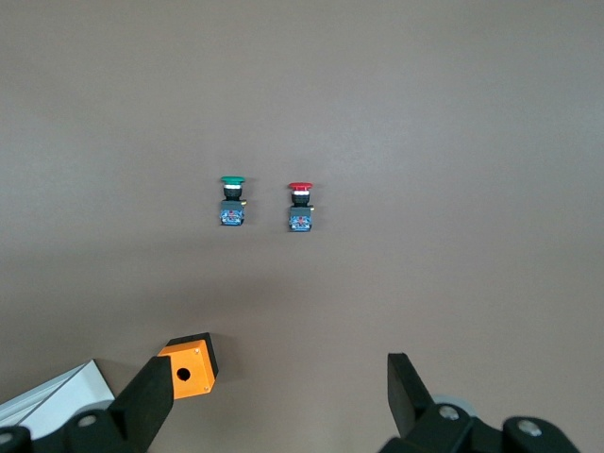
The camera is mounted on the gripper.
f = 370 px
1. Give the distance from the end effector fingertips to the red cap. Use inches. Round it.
approximately 17 inches
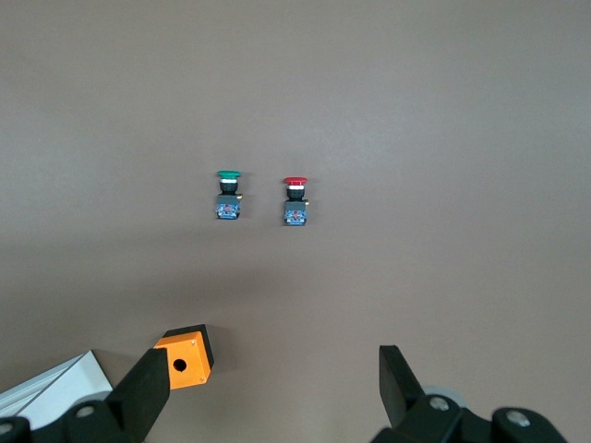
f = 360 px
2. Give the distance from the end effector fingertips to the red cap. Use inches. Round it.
approximately 17 inches
